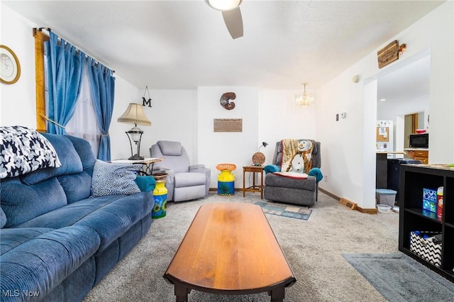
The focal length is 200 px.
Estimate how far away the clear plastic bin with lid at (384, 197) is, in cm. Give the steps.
Edge pixels: (375, 198), (395, 198)
Actual size ≈ 30.7 cm
Size in the image = 395 - 375 = 20 px
Distance from the camera = focal length * actual size / size in the image = 200 * 30.7 / 20 = 307.0 cm
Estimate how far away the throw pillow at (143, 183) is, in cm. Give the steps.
Edge pixels: (134, 181), (155, 181)
Actual size ≈ 21.1 cm
Size in the image = 155 - 134 = 21 px
Distance from the camera = focal length * actual size / size in the image = 200 * 21.1 / 21 = 201.0 cm
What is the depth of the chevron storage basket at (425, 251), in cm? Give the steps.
Edge pixels: (411, 231), (440, 266)
Actual size ≈ 36.3 cm
Size in the image = sqrt((440 - 411)^2 + (266 - 231)^2) = 45 px
Distance from the camera = focal length * actual size / size in the image = 200 * 36.3 / 45 = 161.3 cm
